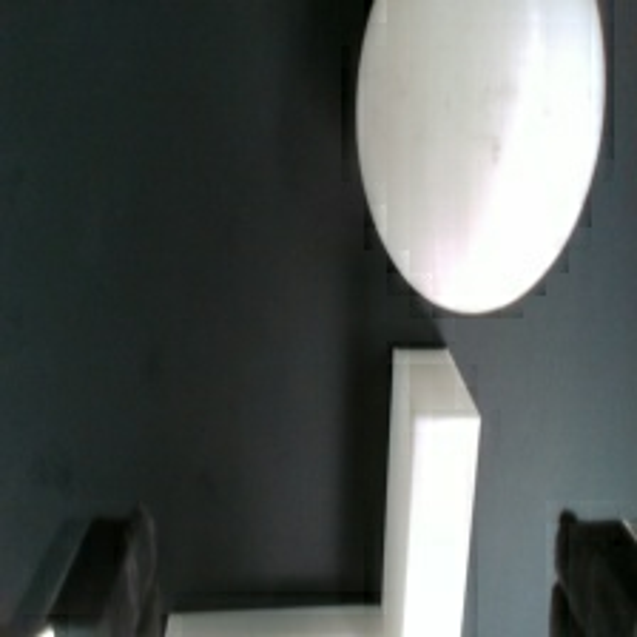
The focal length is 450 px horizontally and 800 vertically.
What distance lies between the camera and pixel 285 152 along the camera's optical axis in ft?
0.49

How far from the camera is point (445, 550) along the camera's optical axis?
5.86 inches

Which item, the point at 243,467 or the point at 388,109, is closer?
the point at 388,109

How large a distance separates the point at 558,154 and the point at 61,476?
172 mm

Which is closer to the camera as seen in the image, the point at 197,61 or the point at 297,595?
the point at 197,61

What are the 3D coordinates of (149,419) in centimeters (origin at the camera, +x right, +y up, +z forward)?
(-6.4, -2.2, 16.5)

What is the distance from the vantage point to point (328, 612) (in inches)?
7.21

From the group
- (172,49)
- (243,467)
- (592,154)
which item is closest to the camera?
(592,154)

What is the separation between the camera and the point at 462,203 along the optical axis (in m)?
0.10

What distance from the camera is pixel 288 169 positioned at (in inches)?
5.96

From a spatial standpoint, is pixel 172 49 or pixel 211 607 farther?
pixel 211 607

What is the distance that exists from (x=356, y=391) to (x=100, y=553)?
0.11m

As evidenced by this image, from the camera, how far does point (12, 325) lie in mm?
155

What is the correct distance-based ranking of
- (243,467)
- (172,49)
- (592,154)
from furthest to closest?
(243,467), (172,49), (592,154)

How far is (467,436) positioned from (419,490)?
18mm

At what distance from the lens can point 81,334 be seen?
0.517 feet

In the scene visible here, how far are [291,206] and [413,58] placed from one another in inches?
2.43

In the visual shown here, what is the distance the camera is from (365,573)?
186 millimetres

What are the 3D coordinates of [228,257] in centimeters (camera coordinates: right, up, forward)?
(-3.3, 1.1, 15.6)

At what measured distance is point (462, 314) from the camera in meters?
0.17

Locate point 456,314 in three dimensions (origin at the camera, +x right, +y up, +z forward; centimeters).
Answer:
(4.9, 0.0, 16.6)

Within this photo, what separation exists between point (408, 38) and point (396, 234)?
0.03 m

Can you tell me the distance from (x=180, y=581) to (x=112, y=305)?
0.07 metres
